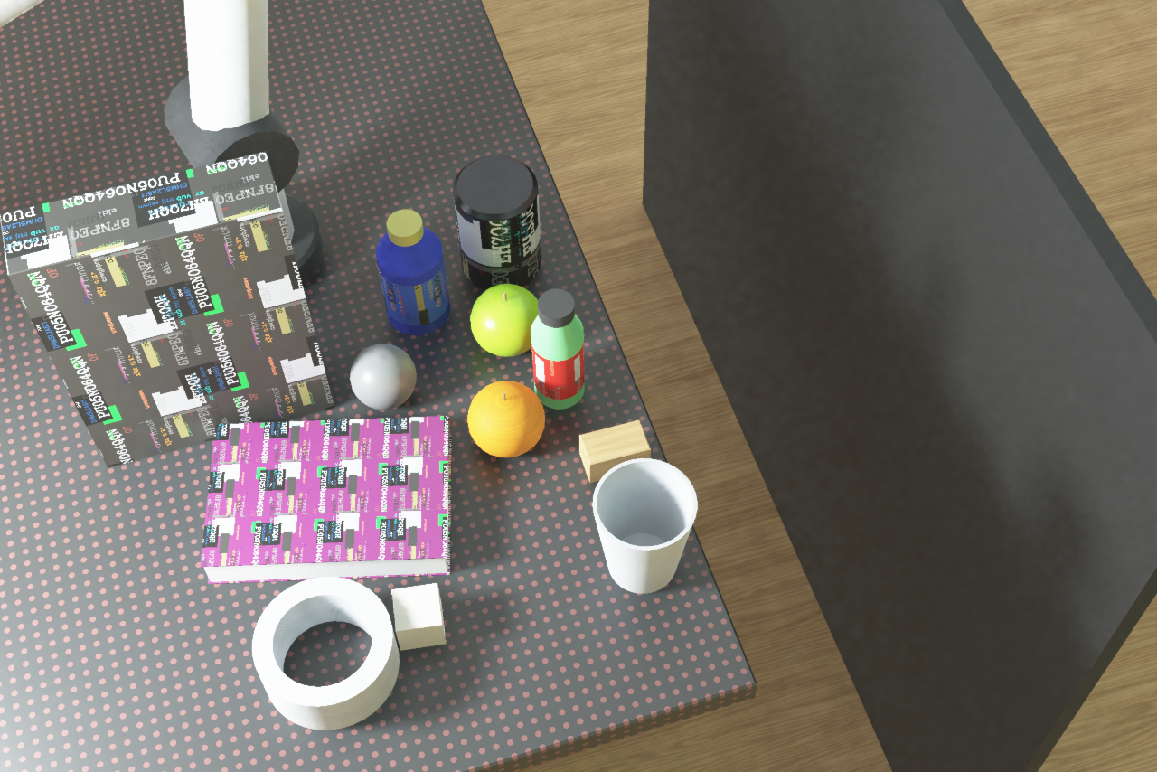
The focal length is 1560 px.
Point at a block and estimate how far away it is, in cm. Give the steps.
Pixel: (418, 616)
Opposite edges: (414, 587), (422, 647)
Size in pixels = √((422 − 414)² + (647 − 587)²) = 61 px
Actual size ≈ 4.8 cm
Distance from the camera = focal length × actual size / size in pixels = 1560 × 4.8 / 61 = 122.8 cm
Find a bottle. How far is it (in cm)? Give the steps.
Pixel: (558, 351)
Opposite edges: (533, 349), (583, 348)
Size in pixels = √((583 − 533)² + (349 − 348)²) = 50 px
Actual size ≈ 4.2 cm
Distance from the camera = focal length × actual size / size in pixels = 1560 × 4.2 / 50 = 131.0 cm
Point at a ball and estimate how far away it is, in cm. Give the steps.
Pixel: (383, 376)
Opposite edges: (350, 376), (416, 376)
Size in pixels = 416 − 350 = 66 px
Actual size ≈ 5.6 cm
Distance from the camera = focal length × actual size / size in pixels = 1560 × 5.6 / 66 = 132.4 cm
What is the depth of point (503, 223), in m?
1.341
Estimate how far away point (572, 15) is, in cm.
291.4
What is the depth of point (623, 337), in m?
2.507
